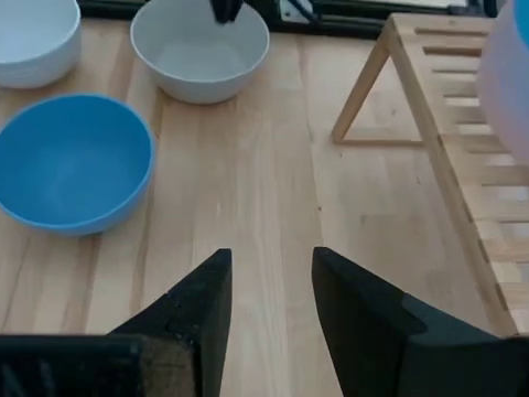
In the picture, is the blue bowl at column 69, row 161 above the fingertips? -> Yes
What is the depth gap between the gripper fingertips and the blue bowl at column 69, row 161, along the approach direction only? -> Approximately 11.0 in
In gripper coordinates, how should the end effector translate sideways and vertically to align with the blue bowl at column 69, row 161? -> Left 7.6 in, down 1.6 in
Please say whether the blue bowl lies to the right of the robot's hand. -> No
